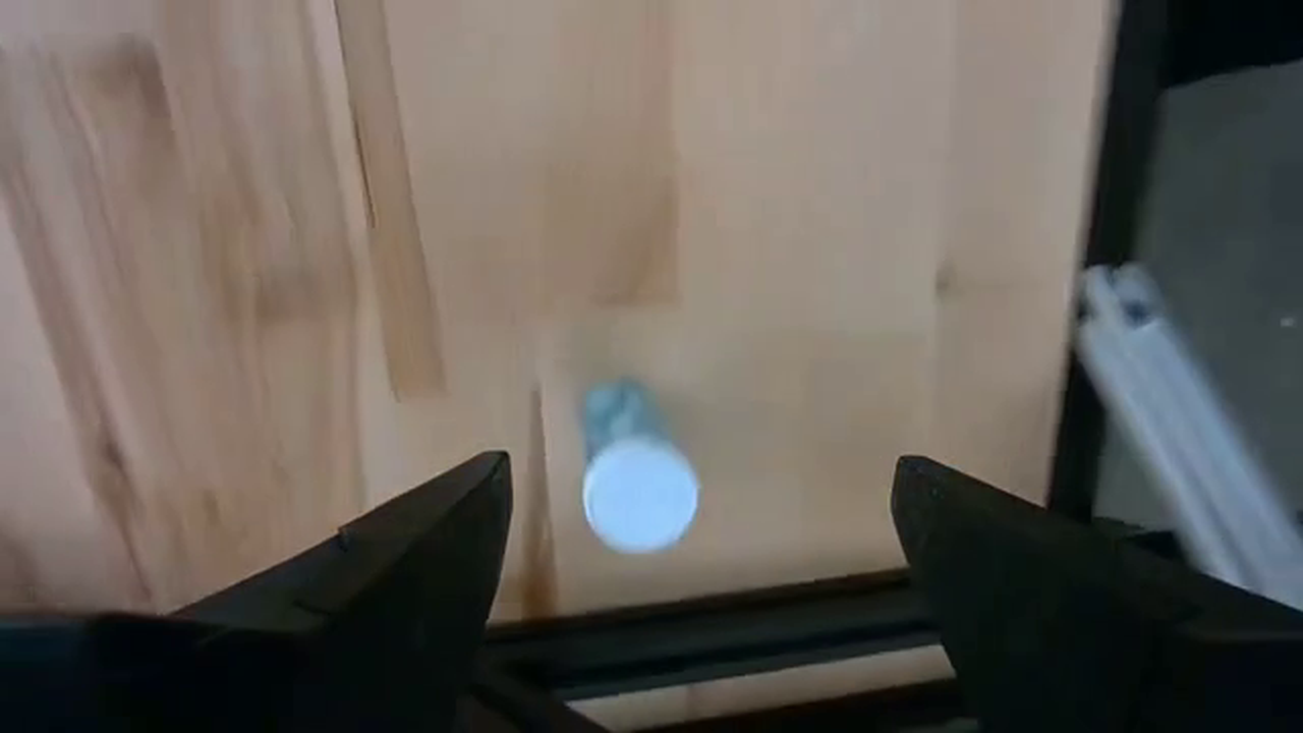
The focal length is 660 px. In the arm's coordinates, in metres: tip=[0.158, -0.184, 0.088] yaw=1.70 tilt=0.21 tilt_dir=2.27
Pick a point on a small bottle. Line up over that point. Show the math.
Small bottle: at (636, 473)
Where the gripper would land: (630, 354)
Offset right in the image ≈ -0.008 m
Offset up in the image ≈ -0.014 m
Image right, in the arm's axes = (cos(yaw), sin(yaw)) = (cos(1.70), sin(1.70)) = (-0.129, 0.992)
Image up, in the arm's axes = (-sin(yaw), cos(yaw)) = (-0.992, -0.129)
Move = offset right · image right + offset up · image up = -0.008 · (-0.129, 0.992) + (-0.014) · (-0.992, -0.129) = (0.015, -0.006) m
Target = tip + move = (0.158, -0.184) + (0.015, -0.006) = (0.173, -0.190) m
Length of the move = √(0.015² + (-0.006)²) = 0.016 m
Lined up already (within 0.02 m)? 0.016 < 0.02, so yes
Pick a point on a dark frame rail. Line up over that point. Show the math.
Dark frame rail: at (817, 624)
Where the gripper would land: (630, 354)
Offset right in the image ≈ 0.063 m
Offset up in the image ≈ -0.097 m
Image right, in the arm's axes = (cos(yaw), sin(yaw)) = (cos(1.70), sin(1.70)) = (-0.129, 0.992)
Image up, in the arm's axes = (-sin(yaw), cos(yaw)) = (-0.992, -0.129)
Move = offset right · image right + offset up · image up = 0.063 · (-0.129, 0.992) + (-0.097) · (-0.992, -0.129) = (0.088, 0.075) m
Target = tip + move = (0.158, -0.184) + (0.088, 0.075) = (0.246, -0.109) m
Length of the move = √(0.088² + 0.075²) = 0.116 m
Lined up already (within 0.02 m)? 0.116 ≥ 0.02, so no
